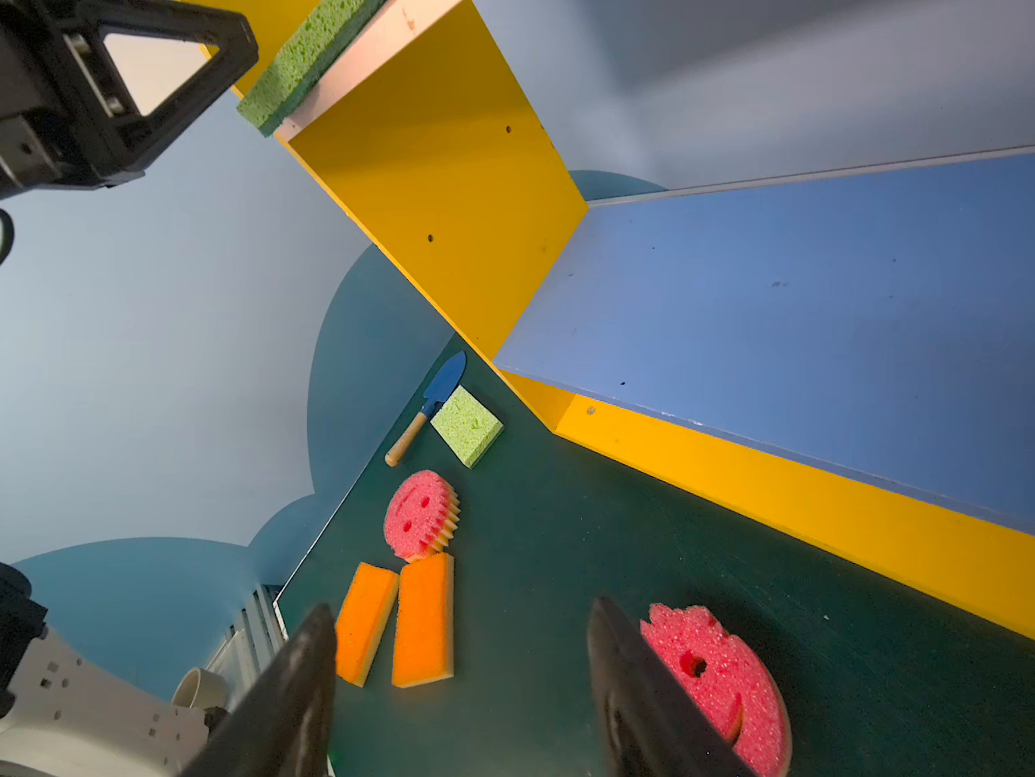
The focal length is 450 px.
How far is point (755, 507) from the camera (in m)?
0.357
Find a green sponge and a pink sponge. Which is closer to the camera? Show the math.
Green sponge: at (464, 423), depth ~ 63.0 cm
Pink sponge: at (708, 658), depth ~ 30.1 cm
Comparison: 30.1 < 63.0
Closer: pink sponge
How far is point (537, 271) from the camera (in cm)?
47.2
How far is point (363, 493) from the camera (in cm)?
73.2
